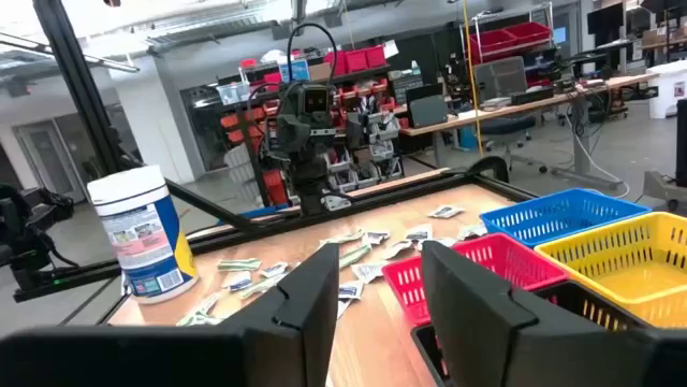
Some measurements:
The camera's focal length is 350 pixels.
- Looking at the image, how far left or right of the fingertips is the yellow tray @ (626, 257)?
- Lining my fingers up with the yellow tray @ (626, 257) takes a sideways move of 29.7 cm right.
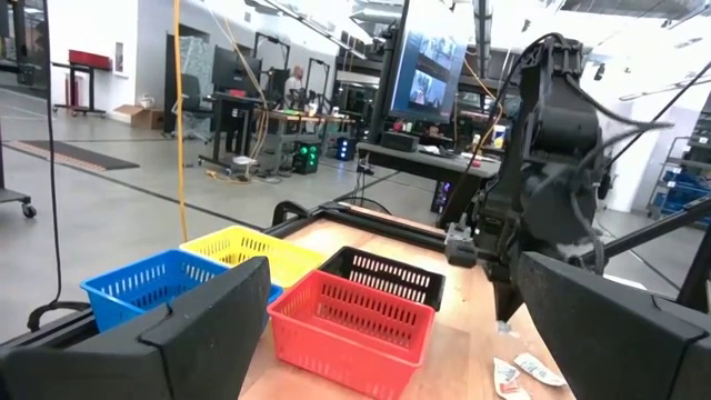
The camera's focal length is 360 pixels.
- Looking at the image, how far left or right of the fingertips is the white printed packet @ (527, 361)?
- Lining my fingers up with the white printed packet @ (527, 361) takes a sideways move of 19.2 cm right.
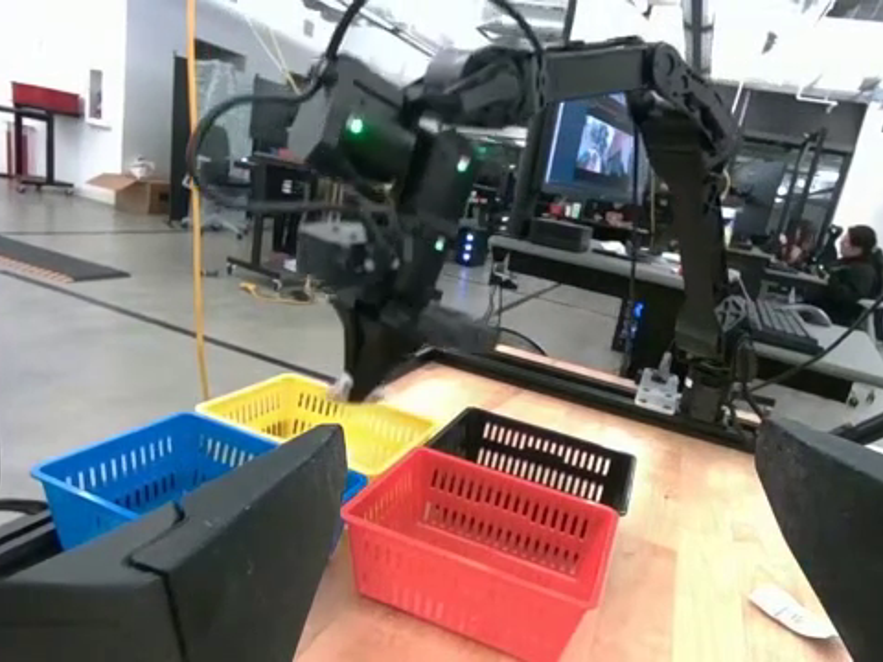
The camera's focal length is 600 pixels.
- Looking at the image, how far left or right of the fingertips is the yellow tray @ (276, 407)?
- Lining my fingers up with the yellow tray @ (276, 407) takes a sideways move of 19.6 cm left.
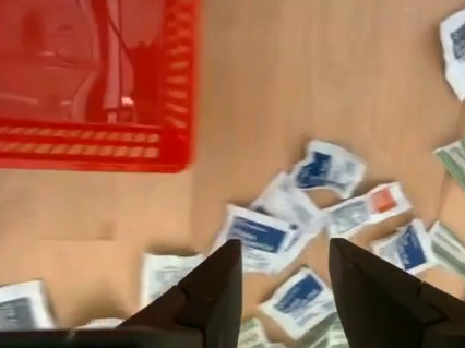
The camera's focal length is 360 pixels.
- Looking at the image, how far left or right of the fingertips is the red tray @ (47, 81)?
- Lining my fingers up with the red tray @ (47, 81) takes a sideways move of 12.1 cm left.
